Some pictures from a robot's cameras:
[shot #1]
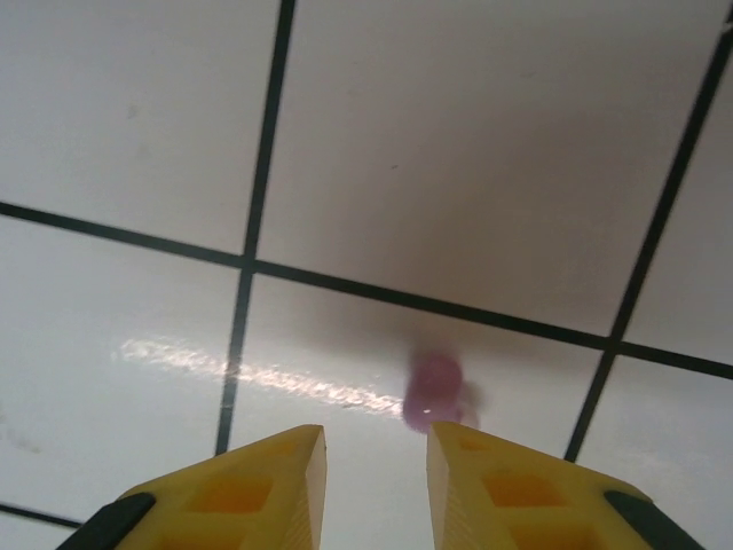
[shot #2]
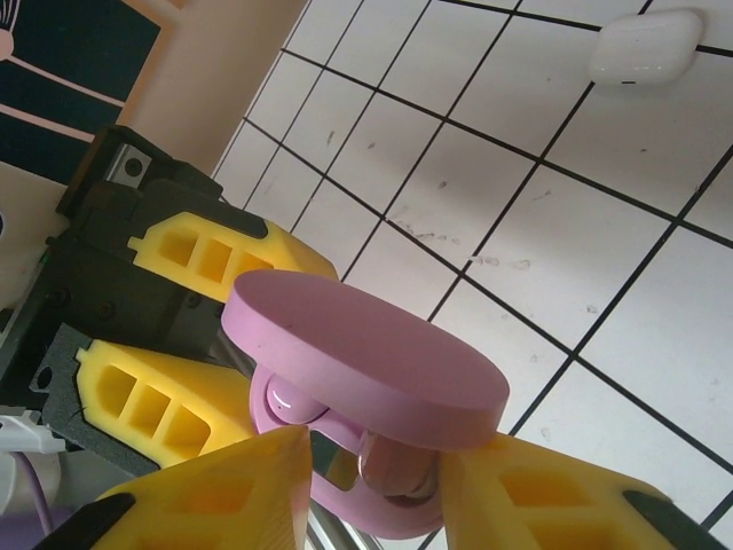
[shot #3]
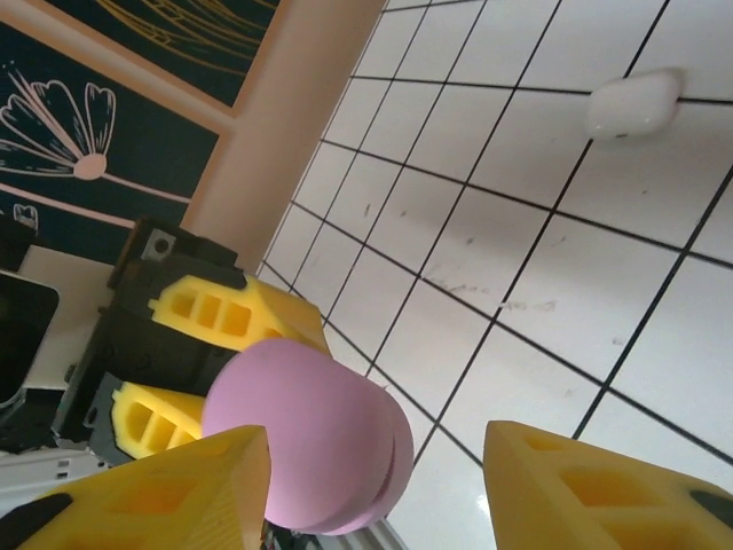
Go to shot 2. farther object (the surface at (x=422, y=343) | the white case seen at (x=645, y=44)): white case seen at (x=645, y=44)
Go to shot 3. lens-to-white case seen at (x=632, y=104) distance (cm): 31.8
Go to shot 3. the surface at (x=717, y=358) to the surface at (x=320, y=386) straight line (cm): 26.2
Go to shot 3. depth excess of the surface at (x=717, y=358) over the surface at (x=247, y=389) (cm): 13.6
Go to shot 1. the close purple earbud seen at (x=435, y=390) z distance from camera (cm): 12.2
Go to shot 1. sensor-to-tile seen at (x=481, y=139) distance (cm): 10.9
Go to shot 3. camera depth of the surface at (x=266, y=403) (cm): 11.6
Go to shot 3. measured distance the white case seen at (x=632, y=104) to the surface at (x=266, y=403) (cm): 33.4
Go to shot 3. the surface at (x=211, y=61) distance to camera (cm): 62.6
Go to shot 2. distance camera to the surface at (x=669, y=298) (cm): 25.9
